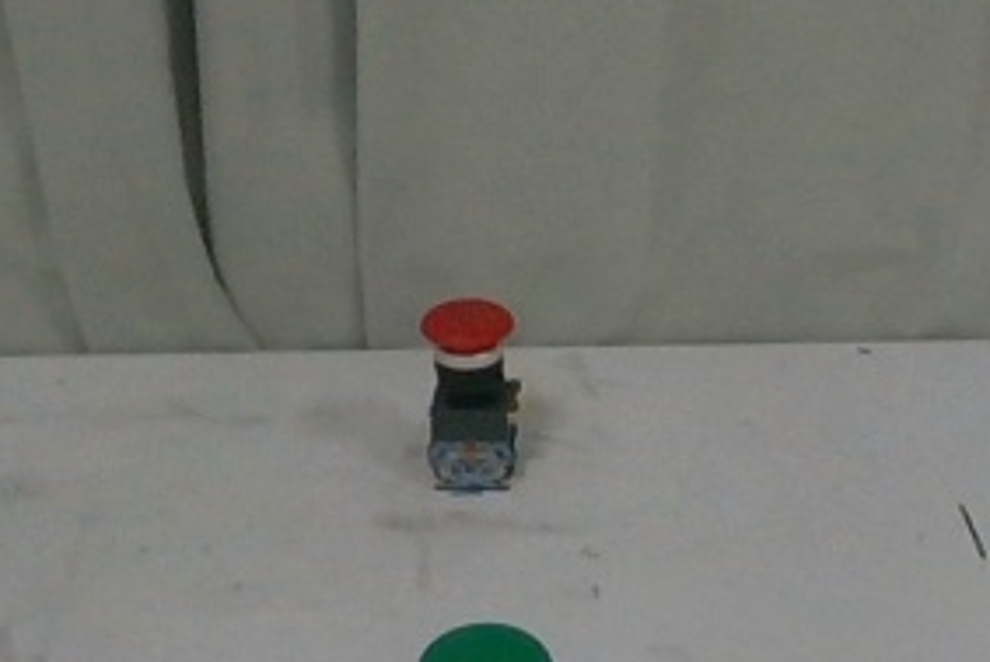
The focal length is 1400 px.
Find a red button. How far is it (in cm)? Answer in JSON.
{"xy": [467, 323], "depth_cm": 56.5}
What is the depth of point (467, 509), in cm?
58.3
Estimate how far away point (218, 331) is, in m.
0.691
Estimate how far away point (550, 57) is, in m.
0.600
